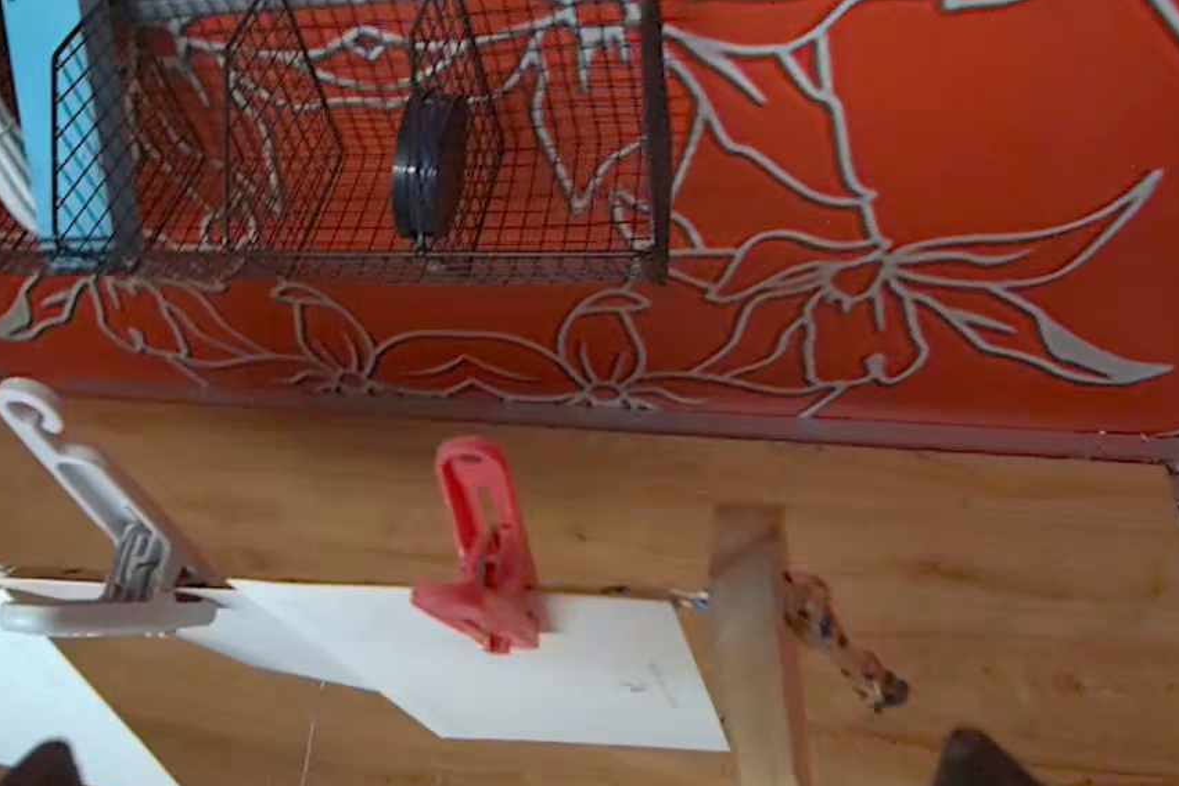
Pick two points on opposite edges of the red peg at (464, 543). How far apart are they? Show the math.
Real size ≈ 4.1 cm
Endpoints: (439, 447), (493, 653)
Size in the image = √((493 − 439)² + (653 − 447)²) = 213 px
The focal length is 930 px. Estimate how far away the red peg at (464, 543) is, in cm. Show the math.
Distance from the camera = focal length × real size ÷ size in the image = 930 × 4.1 ÷ 213 = 17.9 cm
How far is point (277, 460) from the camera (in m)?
0.804
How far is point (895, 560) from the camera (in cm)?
63.5
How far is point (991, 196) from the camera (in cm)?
58.1
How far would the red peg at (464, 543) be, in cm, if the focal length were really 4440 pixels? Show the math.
Distance from the camera = focal length × real size ÷ size in the image = 4440 × 4.1 ÷ 213 = 85.5 cm
